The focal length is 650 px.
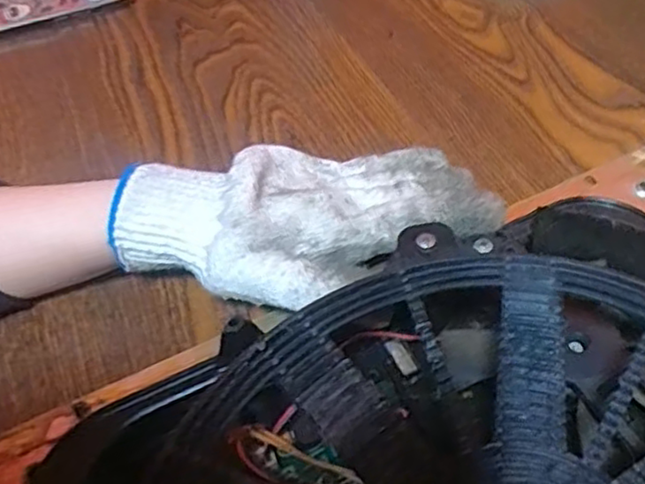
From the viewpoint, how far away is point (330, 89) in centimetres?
45.4

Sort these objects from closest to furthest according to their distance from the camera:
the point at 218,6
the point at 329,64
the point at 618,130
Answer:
the point at 618,130, the point at 329,64, the point at 218,6

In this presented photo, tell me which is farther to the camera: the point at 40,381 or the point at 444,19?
the point at 444,19

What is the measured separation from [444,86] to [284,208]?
0.573 feet

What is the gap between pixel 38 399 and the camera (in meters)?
0.33

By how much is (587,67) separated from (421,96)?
119mm

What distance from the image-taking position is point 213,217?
0.32 metres

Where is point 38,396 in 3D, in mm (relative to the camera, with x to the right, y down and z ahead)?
(-128, 69, 330)

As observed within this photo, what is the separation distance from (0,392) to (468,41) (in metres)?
0.35

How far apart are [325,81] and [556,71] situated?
0.16 meters

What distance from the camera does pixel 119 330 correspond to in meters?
0.35

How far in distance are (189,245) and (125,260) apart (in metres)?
0.04

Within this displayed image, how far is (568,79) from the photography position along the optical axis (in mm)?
419

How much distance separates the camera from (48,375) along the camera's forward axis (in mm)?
337

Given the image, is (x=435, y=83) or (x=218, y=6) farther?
(x=218, y=6)

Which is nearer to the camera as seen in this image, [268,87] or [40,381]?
[40,381]

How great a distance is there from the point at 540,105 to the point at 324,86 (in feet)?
0.49

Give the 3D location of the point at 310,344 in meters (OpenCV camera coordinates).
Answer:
(-0.003, 0.039, 0.261)

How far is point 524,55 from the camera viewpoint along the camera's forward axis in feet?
1.44

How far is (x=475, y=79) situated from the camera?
1.413 feet

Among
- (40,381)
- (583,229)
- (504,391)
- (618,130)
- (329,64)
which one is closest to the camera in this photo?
(504,391)

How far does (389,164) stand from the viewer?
0.36m

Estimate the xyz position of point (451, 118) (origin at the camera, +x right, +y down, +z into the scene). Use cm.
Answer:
(8.4, -8.0, 41.1)
